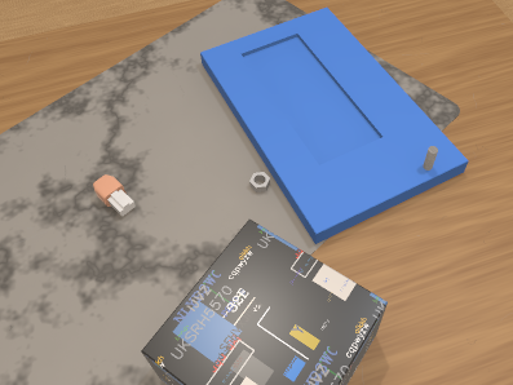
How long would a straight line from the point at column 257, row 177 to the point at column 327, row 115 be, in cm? 7 centimetres
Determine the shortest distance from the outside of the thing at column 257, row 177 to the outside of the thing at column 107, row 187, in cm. 8 centimetres
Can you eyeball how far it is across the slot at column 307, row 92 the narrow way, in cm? 5 centimetres
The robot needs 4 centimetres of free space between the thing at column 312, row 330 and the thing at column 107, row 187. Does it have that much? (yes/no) Yes
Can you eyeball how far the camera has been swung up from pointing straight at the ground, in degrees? 33 deg
